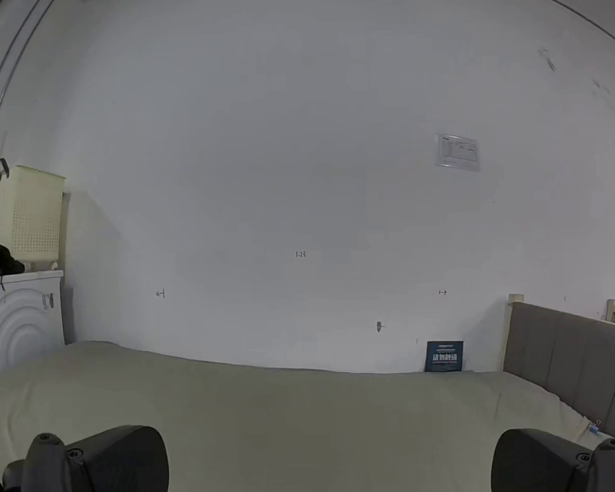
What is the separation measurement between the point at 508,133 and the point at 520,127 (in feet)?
0.338

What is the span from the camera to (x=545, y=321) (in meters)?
0.779

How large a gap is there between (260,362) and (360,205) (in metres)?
0.786

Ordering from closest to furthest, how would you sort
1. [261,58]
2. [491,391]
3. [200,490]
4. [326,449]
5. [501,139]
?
[200,490]
[326,449]
[491,391]
[501,139]
[261,58]

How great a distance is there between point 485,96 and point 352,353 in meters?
1.405

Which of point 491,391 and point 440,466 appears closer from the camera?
point 440,466

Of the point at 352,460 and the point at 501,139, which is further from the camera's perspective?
the point at 501,139

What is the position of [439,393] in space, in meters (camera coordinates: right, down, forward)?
(0.448, 0.496, 0.830)

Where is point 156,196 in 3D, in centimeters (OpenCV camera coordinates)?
(-71.1, -24.7, 126.1)

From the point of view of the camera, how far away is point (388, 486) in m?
0.408

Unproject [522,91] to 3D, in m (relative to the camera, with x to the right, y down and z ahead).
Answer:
(1.110, -0.886, 1.152)

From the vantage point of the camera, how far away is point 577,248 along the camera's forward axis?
3.528 feet

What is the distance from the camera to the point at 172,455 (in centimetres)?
47.0

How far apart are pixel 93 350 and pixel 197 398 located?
0.702 metres

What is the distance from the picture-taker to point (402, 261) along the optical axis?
45.43 inches

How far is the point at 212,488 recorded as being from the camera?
39.1 centimetres

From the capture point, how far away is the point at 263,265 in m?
1.195

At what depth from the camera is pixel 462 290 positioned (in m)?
1.124

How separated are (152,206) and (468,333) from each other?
61.25 inches

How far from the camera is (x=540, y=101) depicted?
1.139 meters

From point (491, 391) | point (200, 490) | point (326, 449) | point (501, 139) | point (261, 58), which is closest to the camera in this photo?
point (200, 490)

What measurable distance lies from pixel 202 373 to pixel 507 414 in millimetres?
1049

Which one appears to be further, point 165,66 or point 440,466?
point 165,66
